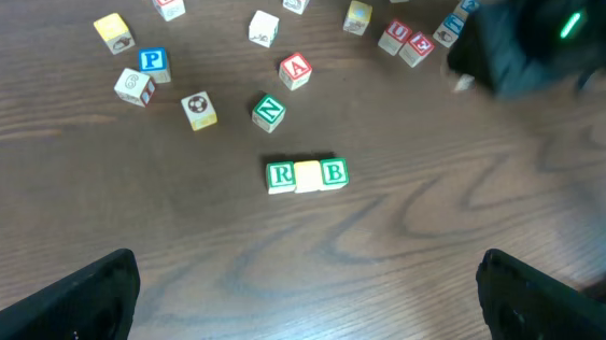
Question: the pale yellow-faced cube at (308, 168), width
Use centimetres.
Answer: 3.1 cm

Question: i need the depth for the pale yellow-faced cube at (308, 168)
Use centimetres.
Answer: 39.7 cm

